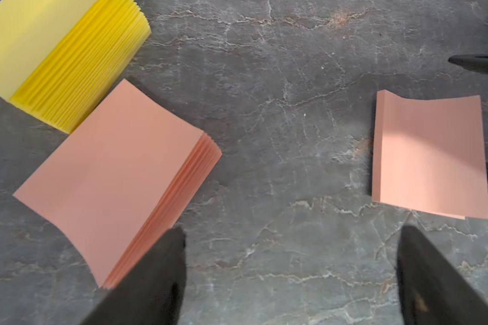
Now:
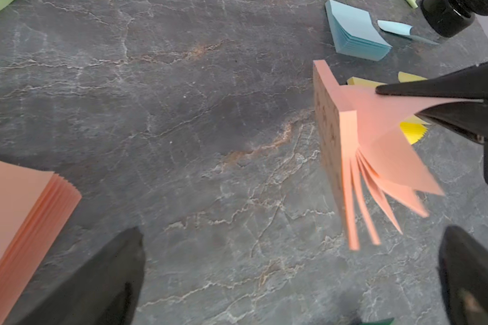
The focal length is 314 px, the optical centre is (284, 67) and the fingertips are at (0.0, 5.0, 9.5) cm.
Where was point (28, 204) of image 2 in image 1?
[184, 154]
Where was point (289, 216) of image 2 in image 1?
[422, 227]
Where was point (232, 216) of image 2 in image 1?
[359, 210]
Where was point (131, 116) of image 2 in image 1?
[269, 81]
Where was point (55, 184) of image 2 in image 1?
[205, 140]
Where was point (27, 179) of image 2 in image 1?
[183, 129]
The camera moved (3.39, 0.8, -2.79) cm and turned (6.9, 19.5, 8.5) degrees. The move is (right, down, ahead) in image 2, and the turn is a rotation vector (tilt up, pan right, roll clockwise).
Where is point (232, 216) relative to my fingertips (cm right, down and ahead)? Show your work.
Same point in image 1: (359, 210)
Lens distortion: small
Corrected for the turn = (359, 210) rotated by (-6.9, -19.5, -8.5) degrees = (276, 247)
Shift in x = 276 - 232 = 44 px
Pixels from centre = 276 - 284 = -8 px
Depth = (focal length * move right - pixels from centre * move ahead) / shift = (314 * 3.39 - (-8) * (-2.79)) / 44 = (1064.46 - 22.32) / 44 = 1042.14 / 44 = 23.7 cm
Right of the camera: about -3.9 cm
Down from the camera: about 10.5 cm
From the fingertips = (right, down, depth) - fingertips = (-3.9, 10.5, 23.7) - (0.0, 5.0, 9.5) = (-3.9, 5.5, 14.2) cm
Would the fingertips close on that exact spot? no
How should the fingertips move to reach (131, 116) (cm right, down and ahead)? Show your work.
Same point in image 1: (269, 81)
Lens distortion: small
Corrected for the turn = (269, 81) rotated by (-6.9, -19.5, -8.5) degrees = (160, 133)
Shift in x = 160 - 131 = 29 px
Pixels from centre = 160 - 284 = -124 px
Depth = (focal length * move right - pixels from centre * move ahead) / shift = (314 * 3.39 - (-124) * (-2.79)) / 29 = (1064.46 - 345.96) / 29 = 718.5 / 29 = 24.8 cm
Right of the camera: about -12.1 cm
Down from the camera: about 3.6 cm
From the fingertips = (right, down, depth) - fingertips = (-12.1, 3.6, 24.8) - (0.0, 5.0, 9.5) = (-12.1, -1.4, 15.3) cm
Would the fingertips close on that exact spot? no
